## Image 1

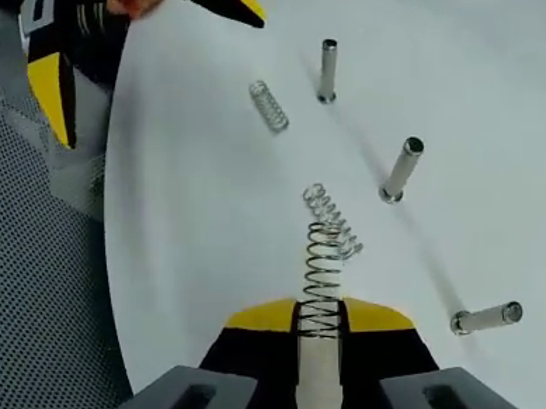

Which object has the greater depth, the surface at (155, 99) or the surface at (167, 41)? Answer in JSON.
{"result": "surface at (167, 41)"}

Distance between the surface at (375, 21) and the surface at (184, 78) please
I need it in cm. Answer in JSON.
{"result_cm": 23.6}

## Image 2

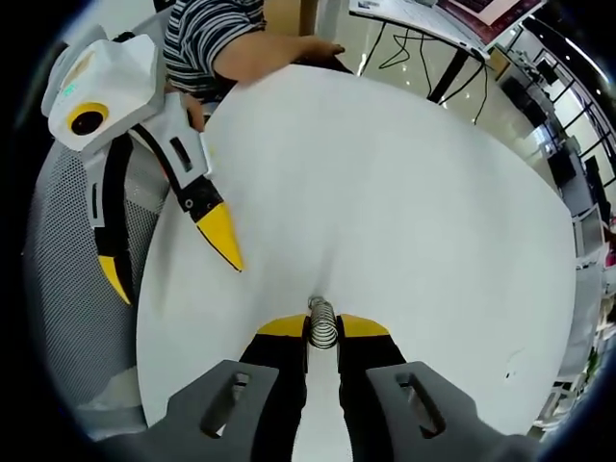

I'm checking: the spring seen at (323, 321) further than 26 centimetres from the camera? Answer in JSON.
{"result": false}

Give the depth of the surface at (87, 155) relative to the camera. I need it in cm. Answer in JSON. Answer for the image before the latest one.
{"result_cm": 25.4}

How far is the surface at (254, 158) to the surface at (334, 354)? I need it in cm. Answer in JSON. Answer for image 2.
{"result_cm": 23.0}

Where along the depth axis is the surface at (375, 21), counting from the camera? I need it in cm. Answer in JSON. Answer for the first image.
{"result_cm": 29.7}

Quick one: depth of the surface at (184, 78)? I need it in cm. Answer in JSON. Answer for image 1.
{"result_cm": 27.6}

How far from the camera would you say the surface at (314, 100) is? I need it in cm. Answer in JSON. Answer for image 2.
{"result_cm": 25.8}

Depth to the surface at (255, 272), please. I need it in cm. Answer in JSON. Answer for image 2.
{"result_cm": 18.7}

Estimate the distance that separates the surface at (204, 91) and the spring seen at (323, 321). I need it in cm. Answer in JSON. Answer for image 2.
{"result_cm": 61.8}

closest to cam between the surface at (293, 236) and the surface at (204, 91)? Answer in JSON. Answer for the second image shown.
{"result": "surface at (293, 236)"}

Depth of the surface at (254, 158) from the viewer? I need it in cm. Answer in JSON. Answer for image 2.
{"result_cm": 22.3}

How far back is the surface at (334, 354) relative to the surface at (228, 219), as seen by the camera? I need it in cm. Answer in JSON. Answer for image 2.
{"result_cm": 5.3}

